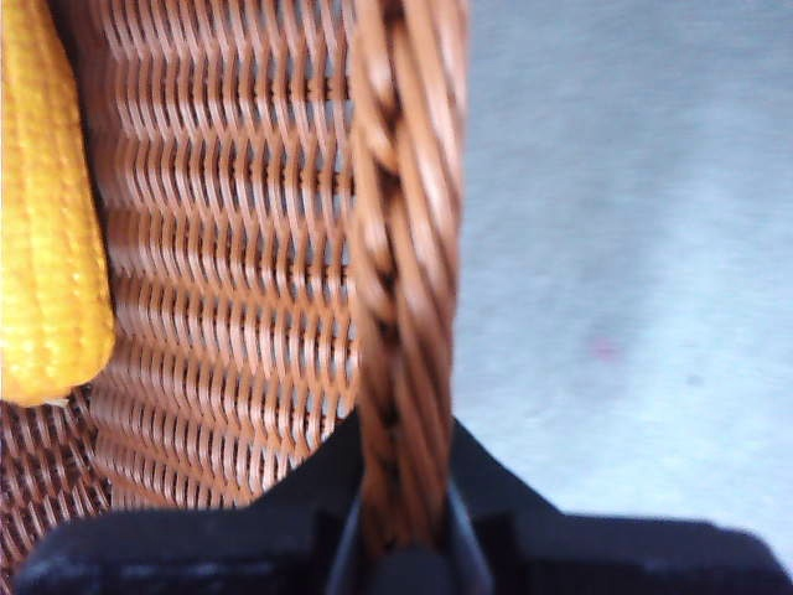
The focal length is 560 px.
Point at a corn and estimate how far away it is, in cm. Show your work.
Pixel: (56, 341)
Opposite edges: (56, 36), (56, 403)
Span in the image = 403 - 36 = 367 px
Real span ≈ 12.9 cm
Depth = focal length * real span / span in the image = 560 * 12.9 / 367 = 19.7 cm
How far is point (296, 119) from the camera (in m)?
0.167
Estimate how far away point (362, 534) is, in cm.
8.2
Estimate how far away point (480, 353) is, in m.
0.248
